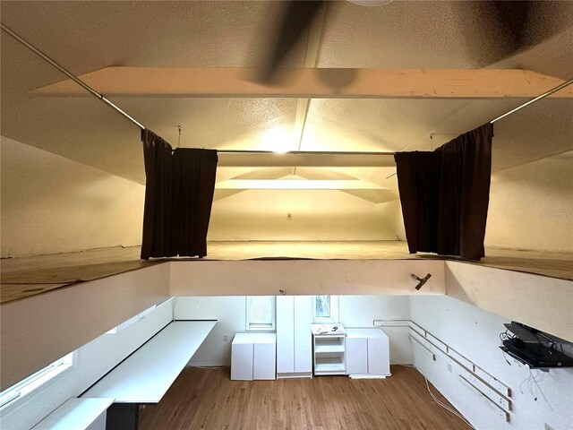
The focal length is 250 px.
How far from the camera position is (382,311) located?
563cm

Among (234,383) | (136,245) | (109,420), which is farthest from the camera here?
(234,383)

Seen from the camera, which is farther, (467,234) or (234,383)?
(234,383)

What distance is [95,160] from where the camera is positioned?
2641mm

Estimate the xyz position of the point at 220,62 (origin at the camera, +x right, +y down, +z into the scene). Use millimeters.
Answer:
(-448, -1039, 1718)

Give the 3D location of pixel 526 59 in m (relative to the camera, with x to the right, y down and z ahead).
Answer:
(1.50, -0.97, 1.58)

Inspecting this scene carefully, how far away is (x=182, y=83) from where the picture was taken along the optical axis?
158 cm

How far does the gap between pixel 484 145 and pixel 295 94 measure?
158 cm

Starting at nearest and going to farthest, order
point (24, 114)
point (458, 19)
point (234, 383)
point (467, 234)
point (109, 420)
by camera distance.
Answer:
1. point (458, 19)
2. point (24, 114)
3. point (467, 234)
4. point (109, 420)
5. point (234, 383)

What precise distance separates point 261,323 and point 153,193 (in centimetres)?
440

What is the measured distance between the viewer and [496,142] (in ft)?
8.17

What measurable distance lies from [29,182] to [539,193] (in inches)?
189

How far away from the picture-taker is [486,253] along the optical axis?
280cm

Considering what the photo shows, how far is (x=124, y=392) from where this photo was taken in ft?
9.43

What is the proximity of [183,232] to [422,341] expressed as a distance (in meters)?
5.21

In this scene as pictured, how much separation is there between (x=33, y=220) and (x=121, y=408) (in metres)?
2.33

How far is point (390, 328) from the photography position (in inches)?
221

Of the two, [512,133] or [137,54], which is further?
[512,133]

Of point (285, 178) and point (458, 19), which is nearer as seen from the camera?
point (458, 19)

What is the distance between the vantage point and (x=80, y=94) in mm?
1543

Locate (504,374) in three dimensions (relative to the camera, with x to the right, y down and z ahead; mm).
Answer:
(2733, 1992, 3164)

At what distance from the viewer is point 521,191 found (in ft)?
9.37

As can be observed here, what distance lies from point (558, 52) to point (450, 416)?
4.79 meters
